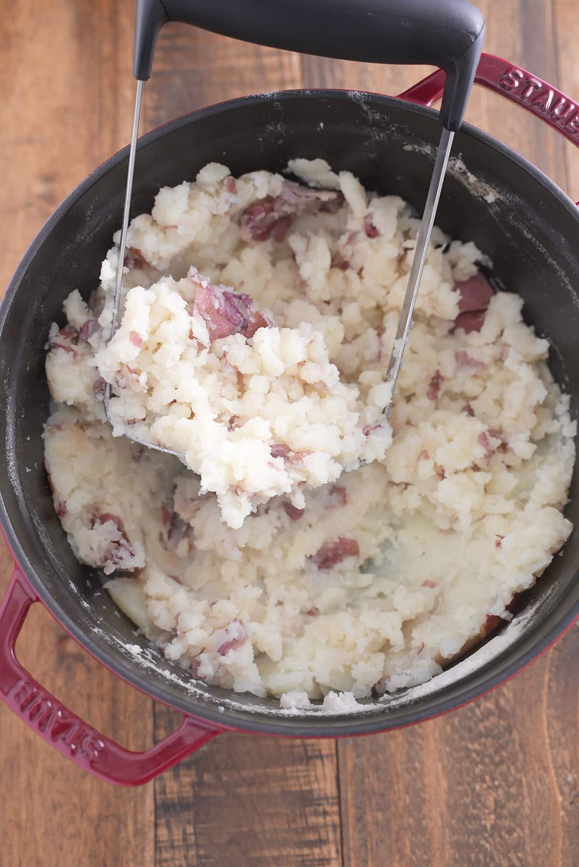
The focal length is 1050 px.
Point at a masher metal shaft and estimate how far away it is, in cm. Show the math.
Location: (419, 260)
Opposite edges: (385, 414), (447, 130)
Span in pixels = √((447 − 385)² + (414 − 130)²) = 291 px
True span ≈ 10.8 cm
Depth = focal length × true span / span in pixels = 1050 × 10.8 / 291 = 39.0 cm
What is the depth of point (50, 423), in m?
0.41
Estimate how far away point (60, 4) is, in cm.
46.5
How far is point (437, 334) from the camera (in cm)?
42.9
